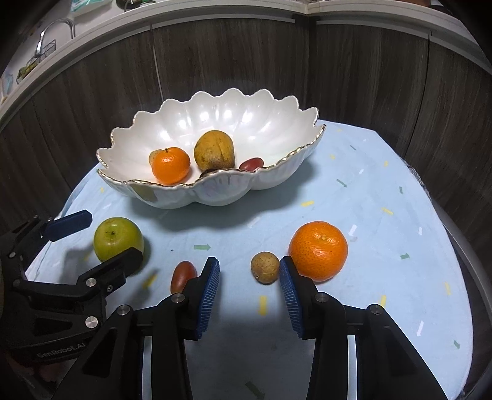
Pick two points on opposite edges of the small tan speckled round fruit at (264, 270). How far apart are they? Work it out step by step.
True span ~ 2.4 cm
Opposite edges: (263, 284), (266, 251)
Span in the image = sqrt((266 - 263)**2 + (284 - 251)**2) = 33 px
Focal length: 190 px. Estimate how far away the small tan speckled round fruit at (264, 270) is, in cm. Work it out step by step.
Distance = focal length * true span / span in the image = 190 * 2.4 / 33 = 13.8 cm
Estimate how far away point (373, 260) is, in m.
0.14
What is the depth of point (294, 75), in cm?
46.3
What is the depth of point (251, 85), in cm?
45.1
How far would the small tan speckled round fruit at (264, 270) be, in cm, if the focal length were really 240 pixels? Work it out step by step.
Distance = focal length * true span / span in the image = 240 * 2.4 / 33 = 17.5 cm
